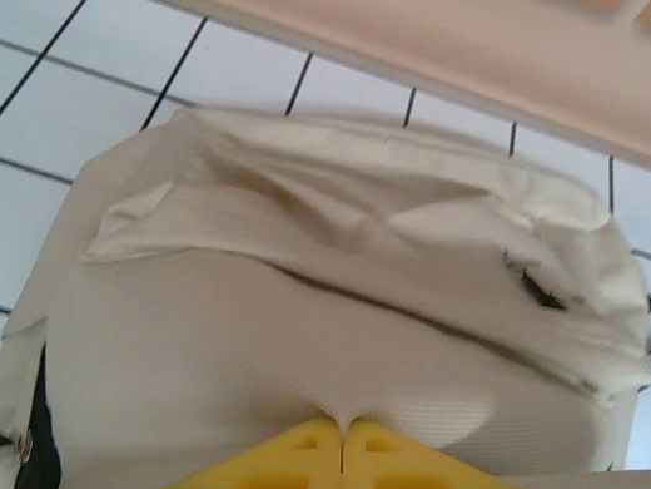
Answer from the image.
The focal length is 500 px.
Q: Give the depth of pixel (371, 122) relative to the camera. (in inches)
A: about 17.0 inches
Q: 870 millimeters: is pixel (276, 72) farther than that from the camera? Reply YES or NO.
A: NO
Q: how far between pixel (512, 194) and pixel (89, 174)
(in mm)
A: about 304 millimeters
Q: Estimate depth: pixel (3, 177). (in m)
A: about 0.352 meters
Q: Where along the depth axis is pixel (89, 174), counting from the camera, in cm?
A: about 33.8 centimeters
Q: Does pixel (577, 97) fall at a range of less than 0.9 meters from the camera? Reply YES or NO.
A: YES
